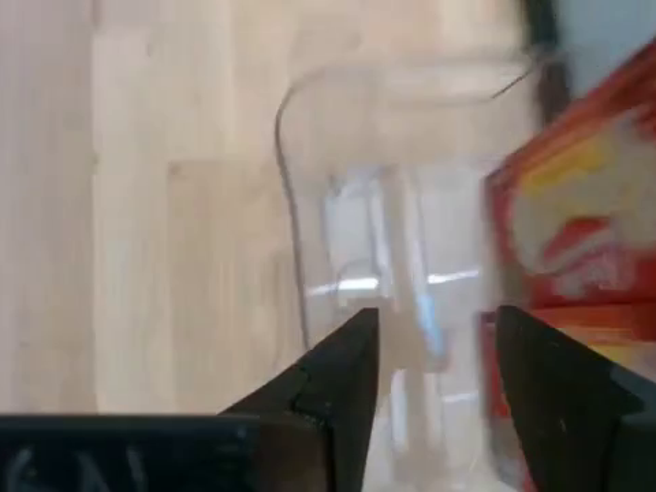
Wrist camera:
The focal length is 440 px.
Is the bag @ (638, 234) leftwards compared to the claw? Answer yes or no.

No

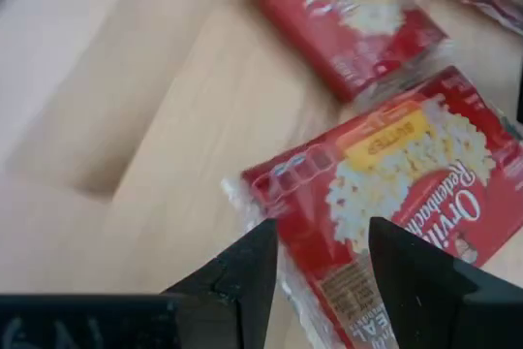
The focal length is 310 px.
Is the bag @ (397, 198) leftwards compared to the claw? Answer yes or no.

No

